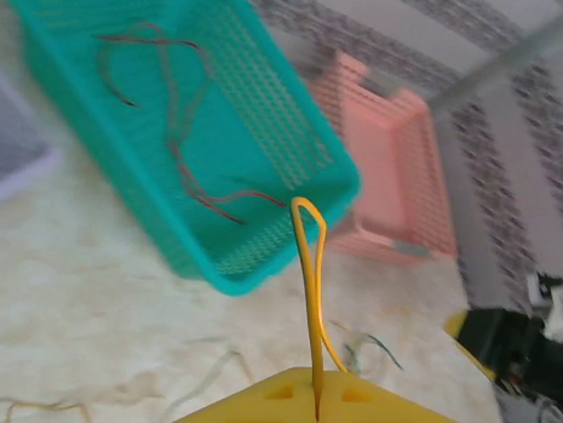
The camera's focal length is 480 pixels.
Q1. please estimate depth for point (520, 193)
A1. about 83.3 cm

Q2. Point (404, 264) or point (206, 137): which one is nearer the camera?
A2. point (206, 137)

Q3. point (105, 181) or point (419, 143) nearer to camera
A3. point (105, 181)

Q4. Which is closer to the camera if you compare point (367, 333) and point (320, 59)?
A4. point (367, 333)

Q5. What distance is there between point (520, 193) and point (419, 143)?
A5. about 21.6 cm

